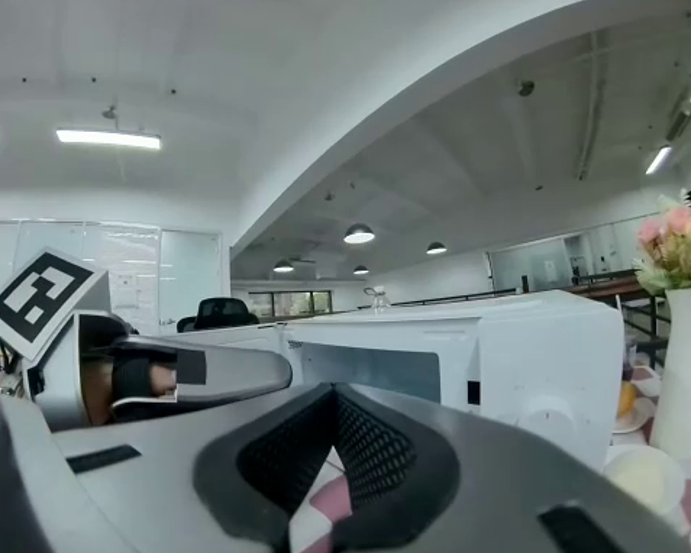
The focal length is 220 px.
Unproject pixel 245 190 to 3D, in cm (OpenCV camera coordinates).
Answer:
(-141.6, -123.6, 284.4)

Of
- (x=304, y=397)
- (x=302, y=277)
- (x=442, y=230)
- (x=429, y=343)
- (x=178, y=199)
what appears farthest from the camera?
(x=302, y=277)

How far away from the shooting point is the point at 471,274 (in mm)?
4645

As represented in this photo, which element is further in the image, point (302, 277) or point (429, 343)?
point (302, 277)

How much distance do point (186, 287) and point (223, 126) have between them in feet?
7.547

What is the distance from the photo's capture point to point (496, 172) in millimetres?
3123

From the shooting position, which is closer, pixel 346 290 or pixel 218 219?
pixel 218 219

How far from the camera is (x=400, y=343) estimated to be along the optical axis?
0.220 meters

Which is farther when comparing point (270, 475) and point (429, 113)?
point (429, 113)

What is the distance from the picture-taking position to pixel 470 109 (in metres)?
2.030

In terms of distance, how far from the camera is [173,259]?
2.631 metres

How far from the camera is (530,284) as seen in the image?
376.8cm

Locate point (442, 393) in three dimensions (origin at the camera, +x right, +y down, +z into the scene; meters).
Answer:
(0.093, 0.111, 0.186)

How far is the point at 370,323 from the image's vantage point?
0.248 m

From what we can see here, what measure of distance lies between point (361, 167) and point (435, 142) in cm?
111.2

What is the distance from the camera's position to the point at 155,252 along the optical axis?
2483mm

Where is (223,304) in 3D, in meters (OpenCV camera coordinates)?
(-0.736, 0.170, 1.215)

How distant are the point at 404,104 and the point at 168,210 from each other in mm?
3292

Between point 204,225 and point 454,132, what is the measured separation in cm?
374.6

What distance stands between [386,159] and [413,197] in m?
1.202

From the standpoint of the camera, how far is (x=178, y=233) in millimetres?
2707

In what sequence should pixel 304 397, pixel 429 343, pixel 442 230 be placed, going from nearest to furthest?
1. pixel 304 397
2. pixel 429 343
3. pixel 442 230

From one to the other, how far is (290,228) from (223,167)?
1859mm
